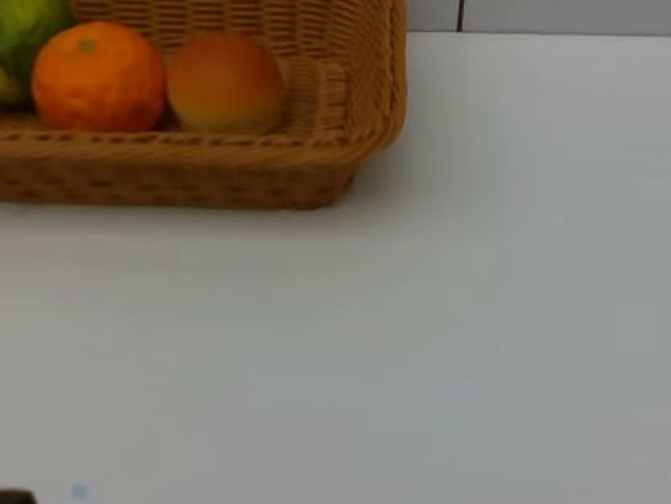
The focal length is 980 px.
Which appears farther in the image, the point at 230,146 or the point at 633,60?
the point at 633,60

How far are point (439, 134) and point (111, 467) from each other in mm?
297

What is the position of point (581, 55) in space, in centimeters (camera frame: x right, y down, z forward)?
(17.2, -13.7, 68.4)

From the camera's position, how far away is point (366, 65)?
0.612 metres

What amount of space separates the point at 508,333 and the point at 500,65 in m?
0.242

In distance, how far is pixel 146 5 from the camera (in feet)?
2.135

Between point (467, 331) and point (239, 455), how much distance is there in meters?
0.136

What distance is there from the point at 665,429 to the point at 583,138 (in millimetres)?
221

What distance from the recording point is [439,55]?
681 millimetres

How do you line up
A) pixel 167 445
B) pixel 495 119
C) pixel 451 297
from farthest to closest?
pixel 495 119 → pixel 451 297 → pixel 167 445

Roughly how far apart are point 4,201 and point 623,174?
1.201 ft

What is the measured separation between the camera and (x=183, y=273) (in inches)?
20.96

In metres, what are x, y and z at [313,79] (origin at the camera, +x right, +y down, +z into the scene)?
(-0.014, -0.114, 0.653)

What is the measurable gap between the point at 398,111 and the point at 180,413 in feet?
0.646

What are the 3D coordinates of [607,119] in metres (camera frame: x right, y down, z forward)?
(0.176, -0.086, 0.633)

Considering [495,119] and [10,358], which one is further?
[495,119]

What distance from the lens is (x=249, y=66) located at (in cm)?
58.3

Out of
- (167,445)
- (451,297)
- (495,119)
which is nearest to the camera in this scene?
(167,445)

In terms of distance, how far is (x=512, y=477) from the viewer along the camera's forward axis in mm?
443

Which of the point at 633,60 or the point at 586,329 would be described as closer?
the point at 586,329

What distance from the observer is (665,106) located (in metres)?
0.644

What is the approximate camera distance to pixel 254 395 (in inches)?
18.71

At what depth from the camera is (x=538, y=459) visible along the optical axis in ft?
1.478
